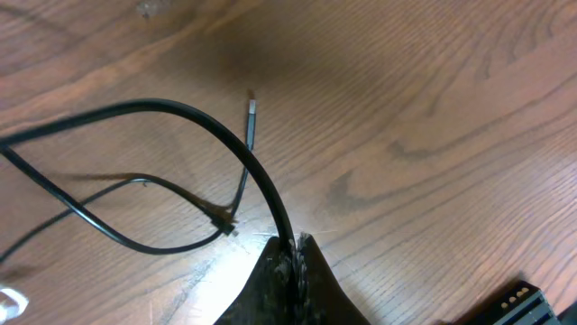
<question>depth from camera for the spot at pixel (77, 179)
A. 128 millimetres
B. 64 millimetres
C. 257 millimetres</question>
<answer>C.</answer>
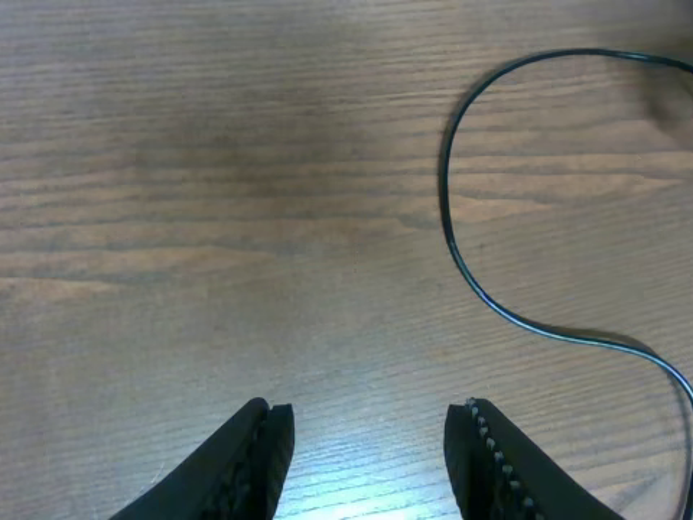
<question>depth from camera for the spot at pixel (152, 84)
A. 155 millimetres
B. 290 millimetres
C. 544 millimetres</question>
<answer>B.</answer>
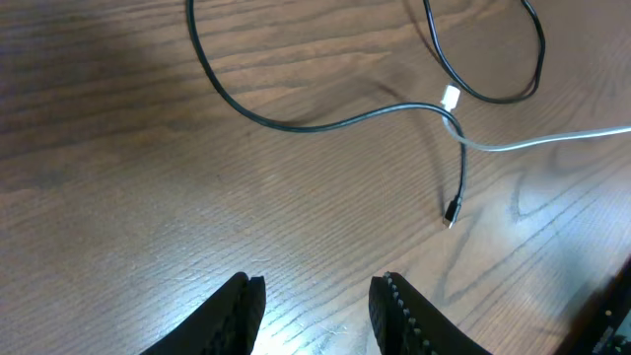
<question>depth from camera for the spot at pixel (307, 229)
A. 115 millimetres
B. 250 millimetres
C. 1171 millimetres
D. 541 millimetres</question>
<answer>B.</answer>
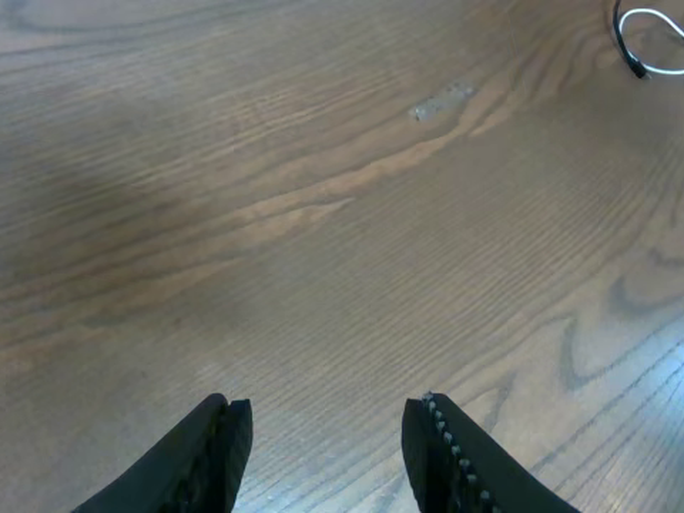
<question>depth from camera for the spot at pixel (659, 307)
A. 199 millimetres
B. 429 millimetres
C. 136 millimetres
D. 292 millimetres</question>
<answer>B.</answer>
